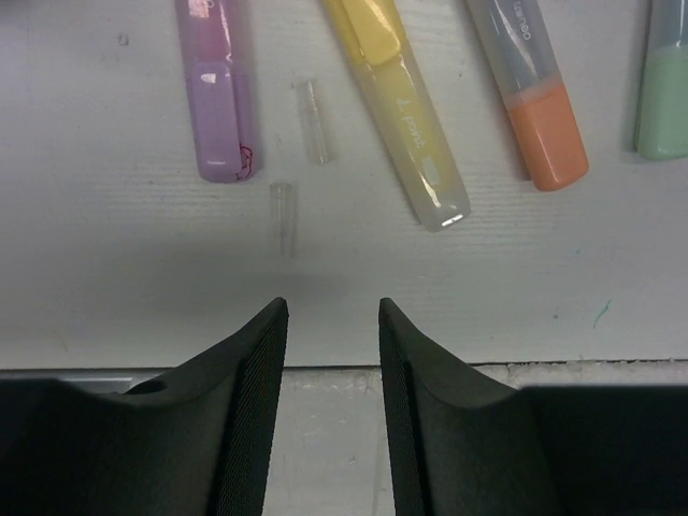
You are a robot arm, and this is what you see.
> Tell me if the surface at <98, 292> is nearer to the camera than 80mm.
no
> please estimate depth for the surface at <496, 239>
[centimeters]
20.1cm
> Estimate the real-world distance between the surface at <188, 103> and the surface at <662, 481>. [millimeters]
173mm
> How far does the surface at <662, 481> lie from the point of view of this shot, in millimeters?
31mm
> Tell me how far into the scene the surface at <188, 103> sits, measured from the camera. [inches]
6.3in
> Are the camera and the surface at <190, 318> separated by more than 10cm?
yes
